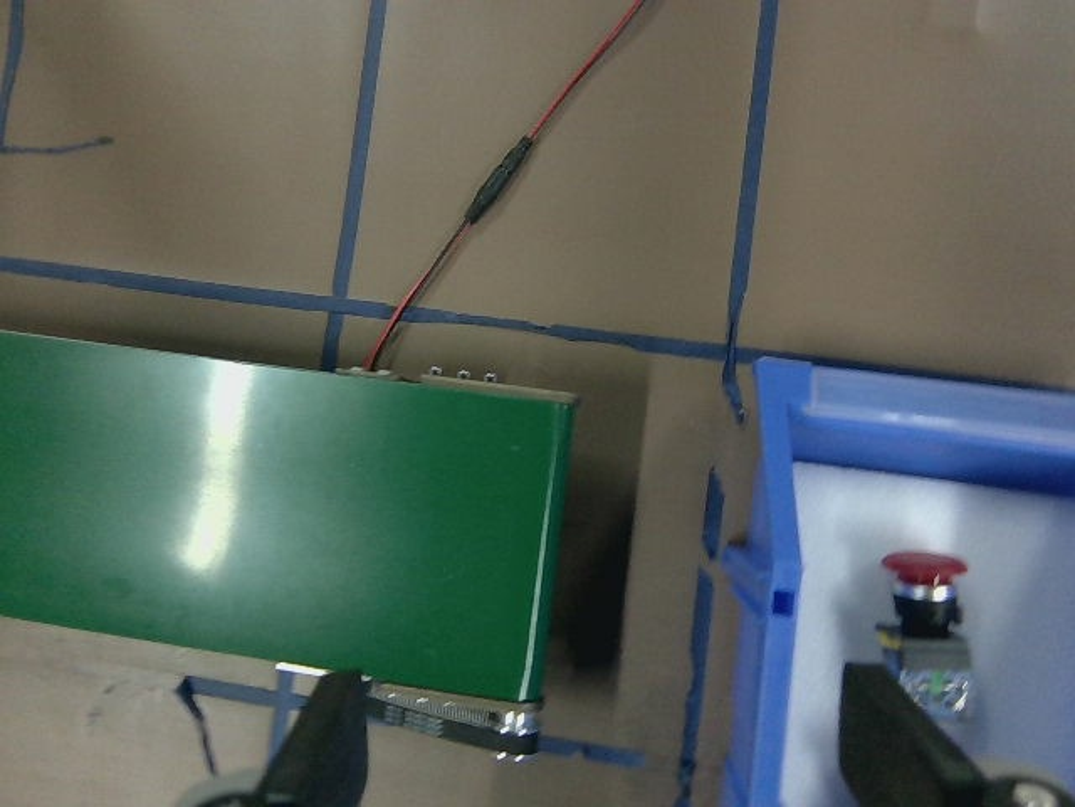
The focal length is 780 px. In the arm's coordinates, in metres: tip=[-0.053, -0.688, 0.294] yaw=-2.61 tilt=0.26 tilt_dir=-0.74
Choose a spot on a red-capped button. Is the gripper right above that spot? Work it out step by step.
Red-capped button: at (916, 567)
Going straight down, the gripper lands at: (605, 569)
Error right in the image ≈ 0.151 m
Error up in the image ≈ 0.003 m
Image right, in the arm's axes = (cos(yaw), sin(yaw)) = (cos(-2.61), sin(-2.61)) = (-0.862, -0.507)
Image up, in the arm's axes = (-sin(yaw), cos(yaw)) = (0.507, -0.862)
Move = error right × image right + error up × image up = 0.151 × (-0.862, -0.507) + 0.003 × (0.507, -0.862) = (-0.129, -0.079) m
New position = tip + move = (-0.053, -0.688) + (-0.129, -0.079) = (-0.182, -0.767) m
Length of the move = √((-0.129)² + (-0.079)²) = 0.151 m
Lined up (within 0.02 m)? 0.151 ≥ 0.02, so no
